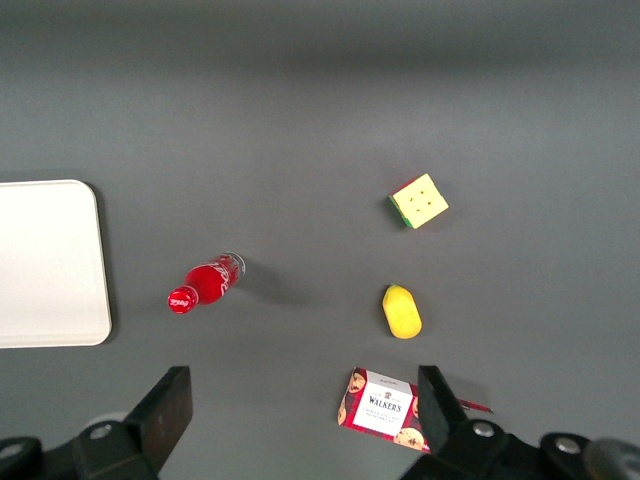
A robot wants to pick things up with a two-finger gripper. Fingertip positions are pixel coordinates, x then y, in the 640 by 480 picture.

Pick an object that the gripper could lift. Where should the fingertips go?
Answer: [[176, 277], [202, 311]]

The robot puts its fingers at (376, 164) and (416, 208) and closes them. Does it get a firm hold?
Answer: No

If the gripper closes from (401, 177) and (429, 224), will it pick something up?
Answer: Yes

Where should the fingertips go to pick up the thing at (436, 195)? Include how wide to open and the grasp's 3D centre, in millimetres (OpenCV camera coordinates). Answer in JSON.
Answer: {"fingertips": [[393, 216], [437, 185]], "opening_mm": 77, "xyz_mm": [132, -57, 560]}

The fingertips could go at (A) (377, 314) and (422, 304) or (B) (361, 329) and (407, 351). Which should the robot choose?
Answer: A

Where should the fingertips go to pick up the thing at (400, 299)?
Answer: [[379, 316], [420, 303]]

